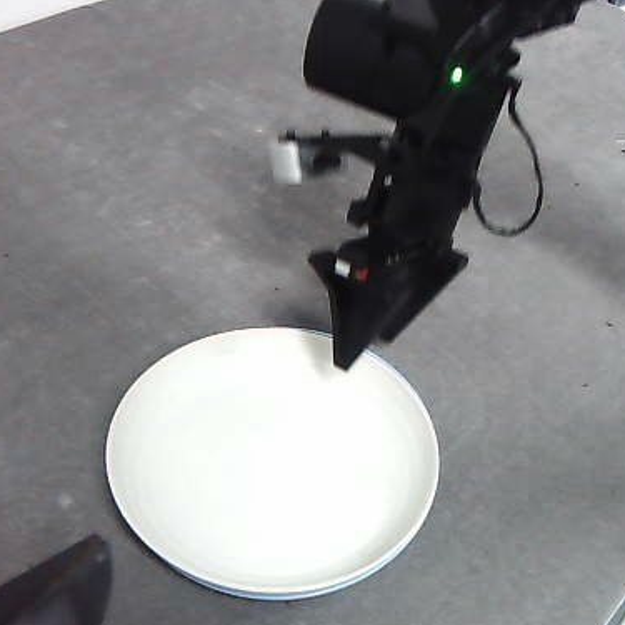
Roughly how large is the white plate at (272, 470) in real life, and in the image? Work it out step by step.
True size ≈ 20.6 cm
Edge pixels: (107, 464), (437, 464)
Size in the image = 437 − 107 = 330 px
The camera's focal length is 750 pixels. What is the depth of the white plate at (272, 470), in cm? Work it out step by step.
Distance = focal length × true size ÷ size in the image = 750 × 20.6 ÷ 330 = 46.8 cm
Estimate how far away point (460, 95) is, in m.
0.413
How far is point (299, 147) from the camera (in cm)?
48.7
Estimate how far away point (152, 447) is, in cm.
48.1
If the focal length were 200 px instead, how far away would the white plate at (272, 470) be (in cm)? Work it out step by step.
Distance = focal length × true size ÷ size in the image = 200 × 20.6 ÷ 330 = 12.5 cm
